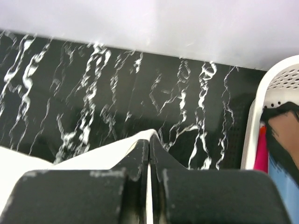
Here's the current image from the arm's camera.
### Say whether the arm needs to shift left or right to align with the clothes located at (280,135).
right

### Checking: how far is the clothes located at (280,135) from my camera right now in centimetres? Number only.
18.1

